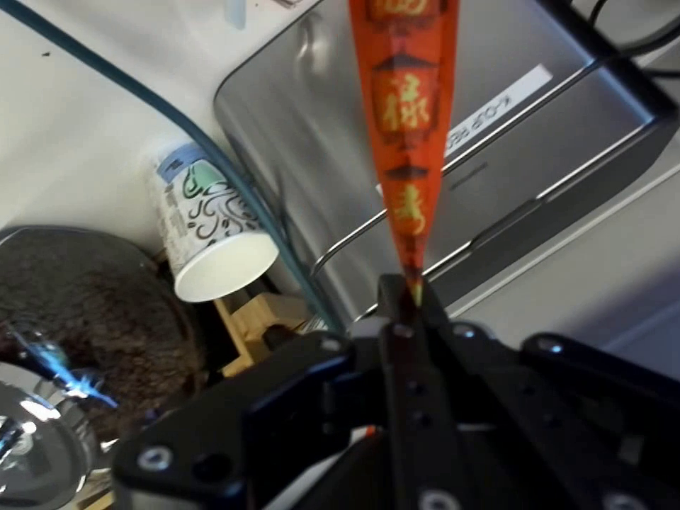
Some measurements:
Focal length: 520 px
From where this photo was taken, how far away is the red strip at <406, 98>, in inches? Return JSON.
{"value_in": 5.3}

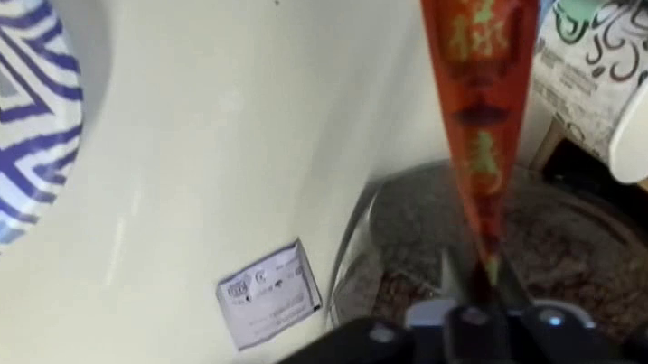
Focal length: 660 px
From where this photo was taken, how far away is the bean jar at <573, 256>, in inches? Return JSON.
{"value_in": 14.9}

